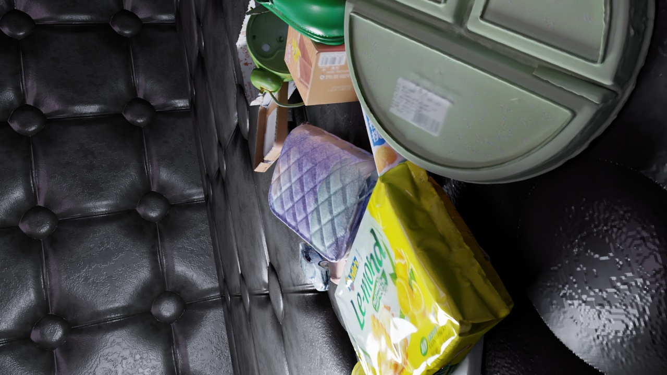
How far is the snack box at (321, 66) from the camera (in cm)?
57.0
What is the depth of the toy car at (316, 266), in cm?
77.4
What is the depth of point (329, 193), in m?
0.578
